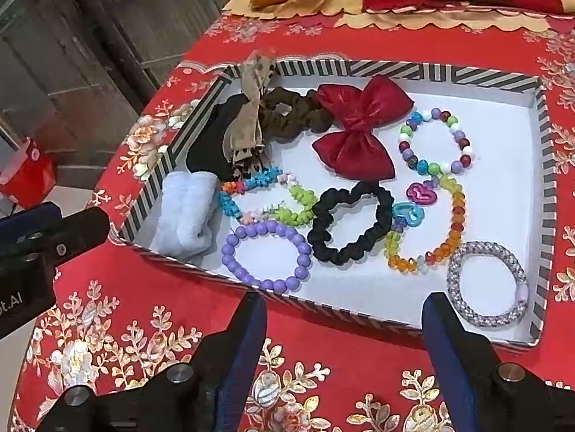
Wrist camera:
- will need to grip the black scrunchie at (320, 236), how wide is it
Reply in plain English.
- The real width of the black scrunchie at (320, 236) is roughly 6.3 centimeters.
- Range to the red bow at (353, 152)? Reply in plain English.
- The distance between the lens and the red bow at (353, 152) is 29.6 centimeters.
